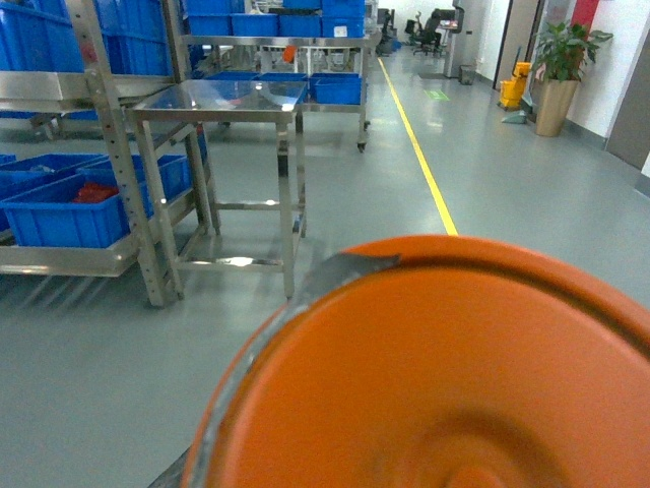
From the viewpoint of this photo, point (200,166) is 2.008 metres away.
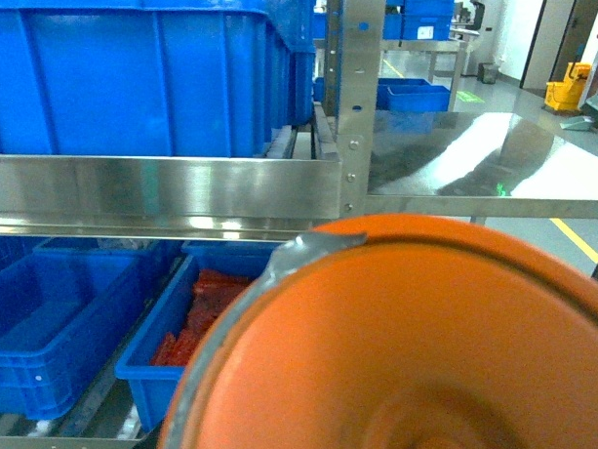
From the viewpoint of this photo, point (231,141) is 0.428 metres away.
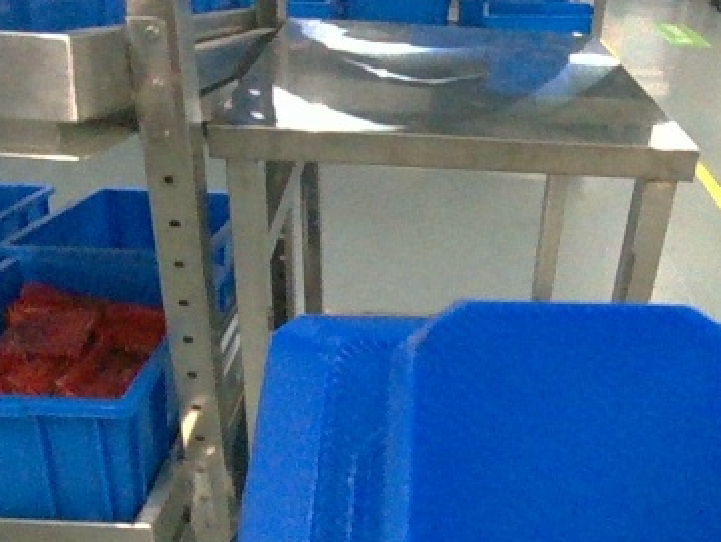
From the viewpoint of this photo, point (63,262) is 1.372 metres away.
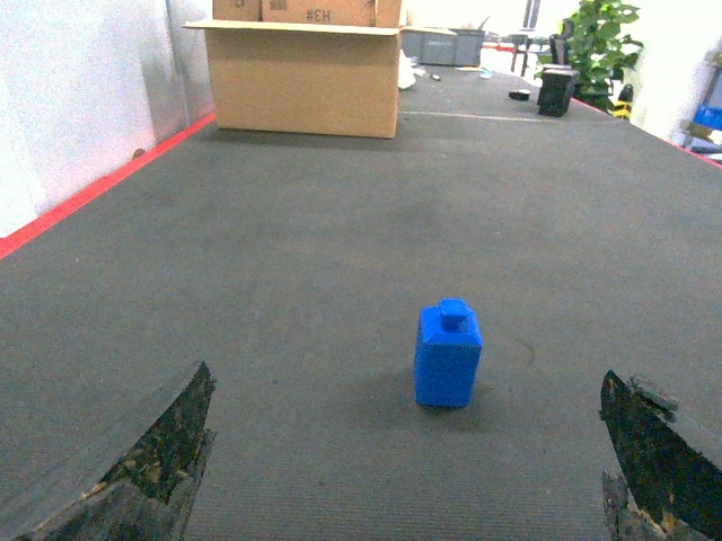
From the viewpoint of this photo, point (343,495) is 0.314 metres away.
